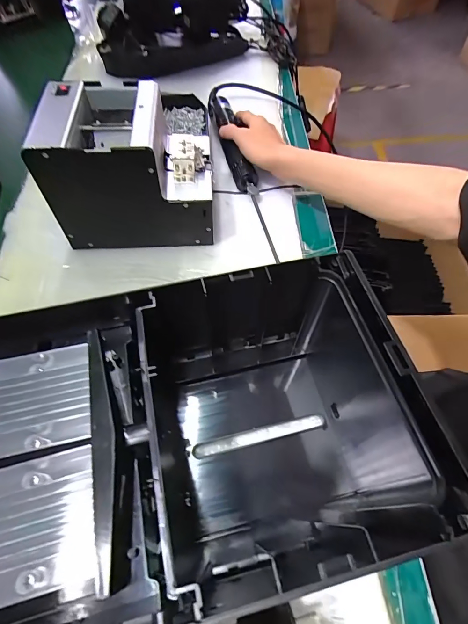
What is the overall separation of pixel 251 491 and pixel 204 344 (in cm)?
13.9

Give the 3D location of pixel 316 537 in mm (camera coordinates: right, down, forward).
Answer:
(64, 176, 267)

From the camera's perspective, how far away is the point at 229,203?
1.609ft

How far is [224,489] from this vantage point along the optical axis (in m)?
0.30

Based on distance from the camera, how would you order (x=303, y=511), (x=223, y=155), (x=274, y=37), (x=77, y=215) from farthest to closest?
(x=274, y=37) > (x=223, y=155) > (x=77, y=215) > (x=303, y=511)

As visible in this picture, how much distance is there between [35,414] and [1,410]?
0.02 metres

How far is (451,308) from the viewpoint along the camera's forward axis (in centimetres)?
100.4

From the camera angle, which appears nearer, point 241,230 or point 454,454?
point 454,454

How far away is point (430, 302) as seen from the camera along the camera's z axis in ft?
3.21

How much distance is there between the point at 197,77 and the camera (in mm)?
691

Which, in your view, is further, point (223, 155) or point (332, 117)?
point (332, 117)

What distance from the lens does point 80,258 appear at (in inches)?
16.77

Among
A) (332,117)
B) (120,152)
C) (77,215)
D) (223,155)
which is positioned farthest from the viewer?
(332,117)

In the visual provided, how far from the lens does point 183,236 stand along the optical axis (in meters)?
0.43

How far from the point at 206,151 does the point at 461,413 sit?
398mm

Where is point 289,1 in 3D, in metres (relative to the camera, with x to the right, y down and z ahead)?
(0.285, -1.596, 1.758)

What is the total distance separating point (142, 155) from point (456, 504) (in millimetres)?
363

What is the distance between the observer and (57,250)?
440mm

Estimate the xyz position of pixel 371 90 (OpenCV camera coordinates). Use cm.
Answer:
(81.8, -131.6, 203.4)

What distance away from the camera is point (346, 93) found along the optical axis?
203.5cm

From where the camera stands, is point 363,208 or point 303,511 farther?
point 363,208

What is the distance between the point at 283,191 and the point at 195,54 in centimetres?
40.7

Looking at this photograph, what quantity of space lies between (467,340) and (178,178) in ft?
2.31
